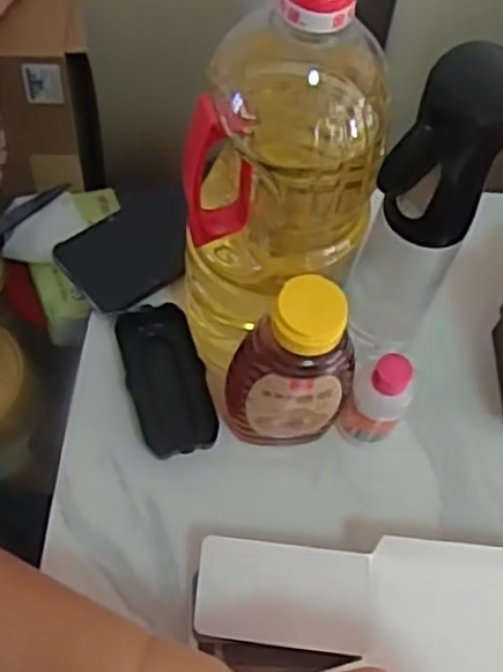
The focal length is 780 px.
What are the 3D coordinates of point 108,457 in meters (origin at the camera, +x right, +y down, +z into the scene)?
(-0.098, 0.083, 0.527)

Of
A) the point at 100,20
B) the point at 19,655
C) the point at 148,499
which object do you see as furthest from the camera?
the point at 100,20

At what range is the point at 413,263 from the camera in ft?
1.752

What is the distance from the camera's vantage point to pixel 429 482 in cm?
54.5

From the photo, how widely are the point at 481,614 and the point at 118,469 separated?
0.804 feet

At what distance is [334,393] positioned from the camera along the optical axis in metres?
0.473

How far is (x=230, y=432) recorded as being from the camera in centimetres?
54.0

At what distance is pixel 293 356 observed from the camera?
1.442 ft

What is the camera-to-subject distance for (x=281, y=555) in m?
0.466

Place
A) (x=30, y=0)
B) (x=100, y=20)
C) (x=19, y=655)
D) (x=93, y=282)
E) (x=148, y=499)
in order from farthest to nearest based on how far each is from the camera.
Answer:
(x=100, y=20) > (x=30, y=0) > (x=93, y=282) > (x=148, y=499) > (x=19, y=655)

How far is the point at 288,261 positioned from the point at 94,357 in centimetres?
17.3

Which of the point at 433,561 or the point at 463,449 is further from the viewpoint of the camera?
the point at 463,449

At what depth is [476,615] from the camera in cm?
45.4

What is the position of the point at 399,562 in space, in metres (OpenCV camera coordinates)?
(0.086, 0.133, 0.457)

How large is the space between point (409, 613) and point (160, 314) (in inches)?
10.27

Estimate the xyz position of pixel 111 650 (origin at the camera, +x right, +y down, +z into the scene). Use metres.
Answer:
(-0.062, 0.140, 0.339)

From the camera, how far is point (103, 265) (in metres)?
0.595

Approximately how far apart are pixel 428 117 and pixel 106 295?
0.278 meters

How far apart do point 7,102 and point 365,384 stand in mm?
412

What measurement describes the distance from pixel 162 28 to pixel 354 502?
0.458 m

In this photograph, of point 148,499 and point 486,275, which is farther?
point 486,275

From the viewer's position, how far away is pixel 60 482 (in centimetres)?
51.0

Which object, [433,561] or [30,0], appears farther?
[30,0]
